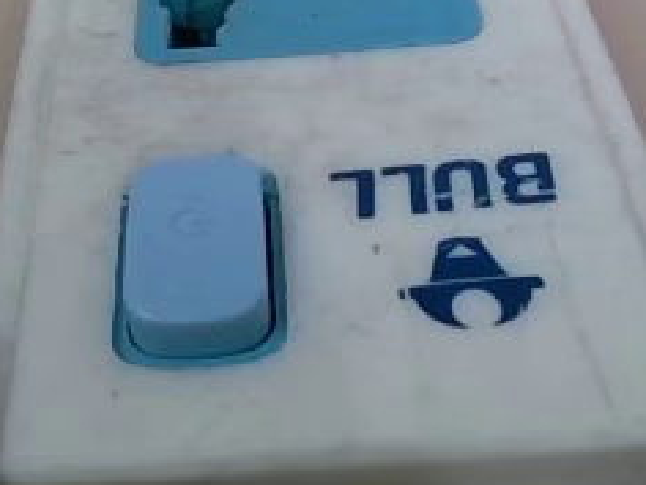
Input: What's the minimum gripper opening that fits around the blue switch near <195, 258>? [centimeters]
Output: 1.1 centimeters
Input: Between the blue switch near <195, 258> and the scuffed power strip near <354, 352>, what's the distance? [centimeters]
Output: 1.3 centimeters
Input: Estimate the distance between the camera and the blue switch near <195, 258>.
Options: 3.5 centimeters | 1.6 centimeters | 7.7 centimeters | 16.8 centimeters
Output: 7.7 centimeters
